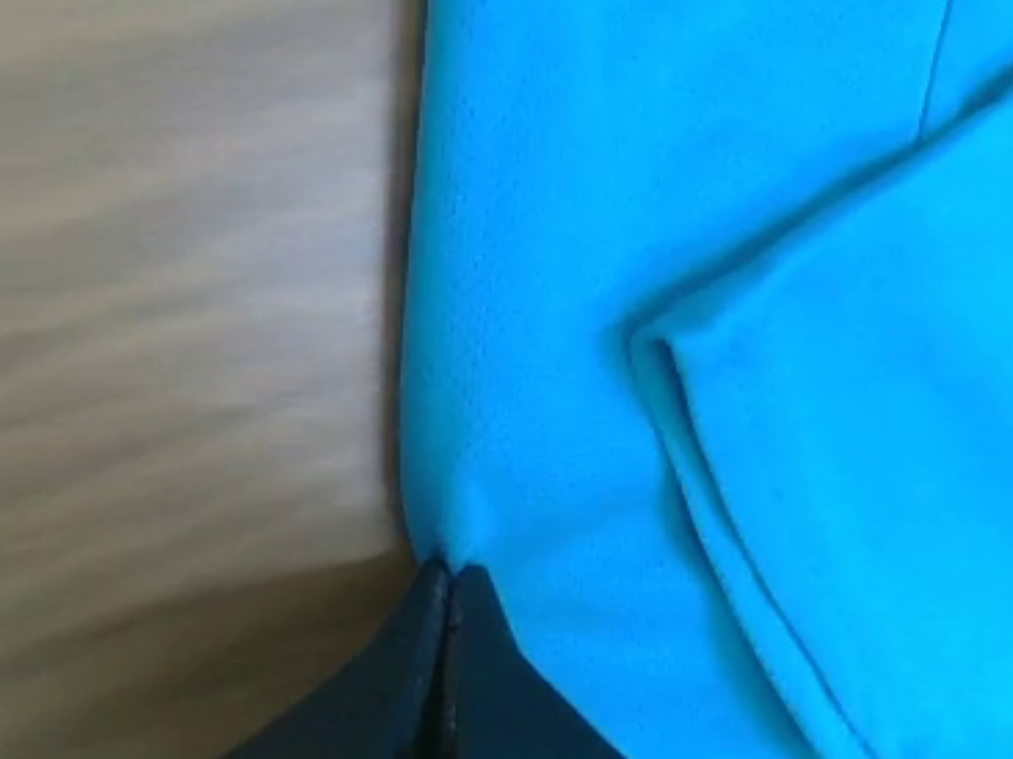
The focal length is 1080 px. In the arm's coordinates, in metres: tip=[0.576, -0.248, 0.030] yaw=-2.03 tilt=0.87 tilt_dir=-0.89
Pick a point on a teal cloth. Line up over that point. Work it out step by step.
Teal cloth: at (890, 354)
Going straight down, the gripper lands at: (449, 588)
Gap right in the image ~ 0.071 m
Gap up in the image ~ 0.032 m
Image right, in the arm's axes = (cos(yaw), sin(yaw)) = (cos(-2.03), sin(-2.03)) = (-0.443, -0.896)
Image up, in the arm's axes = (-sin(yaw), cos(yaw)) = (0.896, -0.443)
Move = gap right * image right + gap up * image up = 0.071 * (-0.443, -0.896) + 0.032 * (0.896, -0.443) = (-0.003, -0.078) m
Target = tip + move = (0.576, -0.248) + (-0.003, -0.078) = (0.573, -0.326) m
Distance to move = sqrt((-0.003)**2 + (-0.078)**2) = 0.078 m
Lined up before the move (within 0.02 m)? 0.078 >= 0.02, so no
